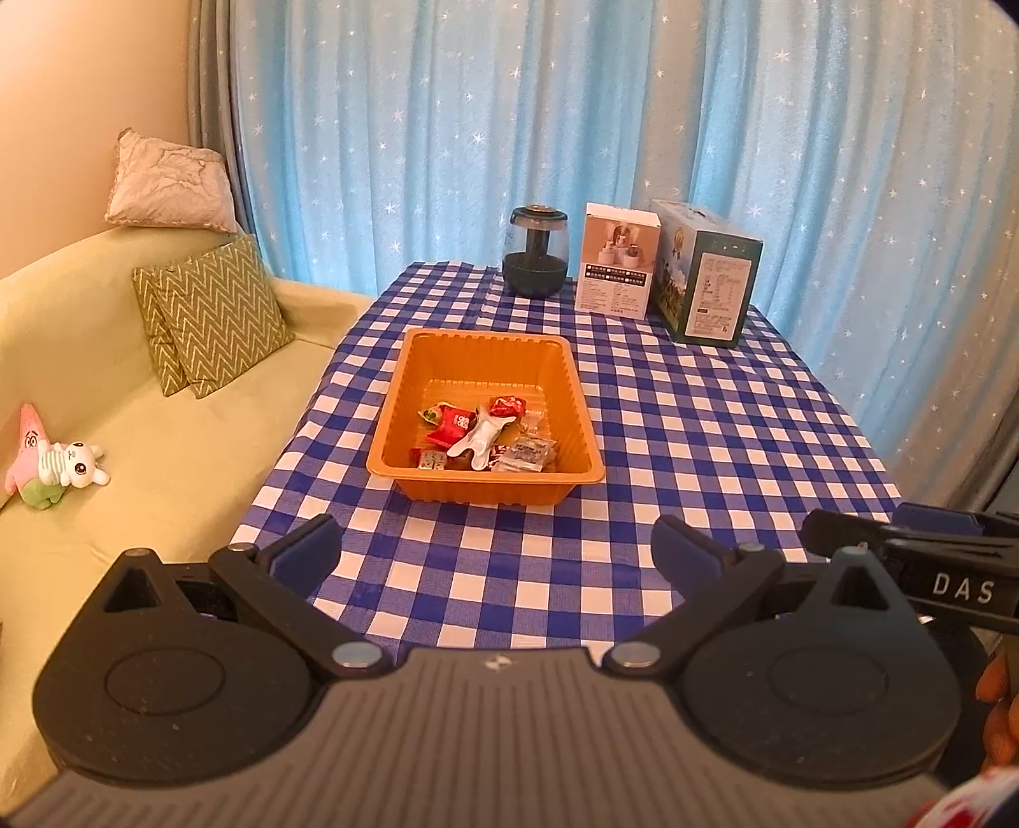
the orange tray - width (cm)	21.8
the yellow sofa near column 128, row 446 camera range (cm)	93.0
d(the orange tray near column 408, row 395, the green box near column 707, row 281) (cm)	51.9
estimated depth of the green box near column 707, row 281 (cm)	71.4
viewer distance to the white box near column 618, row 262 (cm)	80.0
